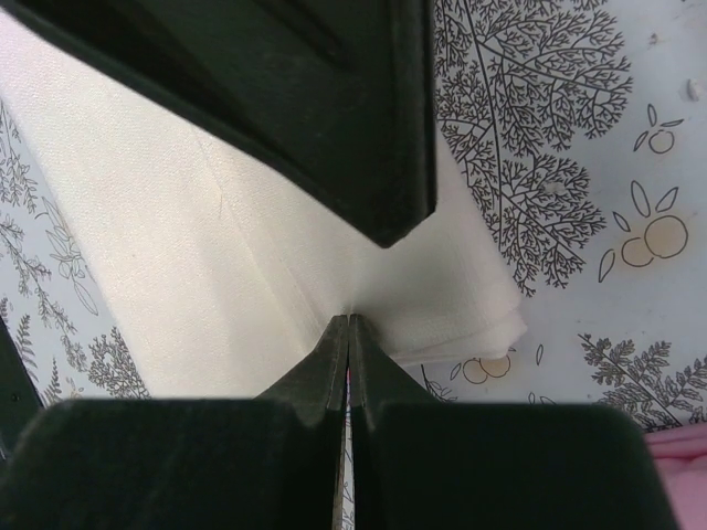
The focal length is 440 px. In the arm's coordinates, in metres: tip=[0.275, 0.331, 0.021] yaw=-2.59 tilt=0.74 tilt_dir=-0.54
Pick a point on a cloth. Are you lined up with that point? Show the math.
Cloth: pixel (224, 271)
Going straight down, the gripper lands at: (351, 323)
Error right in the image ≈ -0.051 m
Error up in the image ≈ 0.015 m
Image right, in the arm's axes = (cos(yaw), sin(yaw)) = (cos(-2.59), sin(-2.59)) = (-0.852, -0.524)
Image up, in the arm's axes = (-sin(yaw), cos(yaw)) = (0.524, -0.852)
Move = error right × image right + error up × image up = -0.051 × (-0.852, -0.524) + 0.015 × (0.524, -0.852) = (0.051, 0.014) m
Target = tip + move = (0.275, 0.331) + (0.051, 0.014) = (0.326, 0.345) m
Length of the move = √(0.051² + 0.014²) = 0.053 m
Lined up (within 0.02 m)? 0.053 ≥ 0.02, so no
